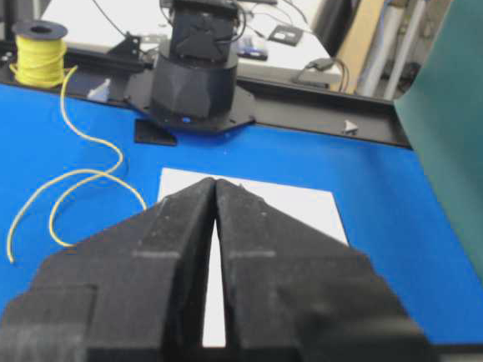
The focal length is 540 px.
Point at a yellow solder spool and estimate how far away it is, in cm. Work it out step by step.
Location: (38, 54)
Endpoints: (36, 87), (42, 21)
Apparent size = √((42 − 36)² + (87 − 21)²) = 66 px
Physical size ≈ 10.3 cm
Distance = focal length × physical size ÷ apparent size = 540 × 10.3 ÷ 66 = 84.3 cm
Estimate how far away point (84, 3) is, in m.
1.252
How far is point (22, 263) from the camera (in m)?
0.509
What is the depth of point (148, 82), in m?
0.835
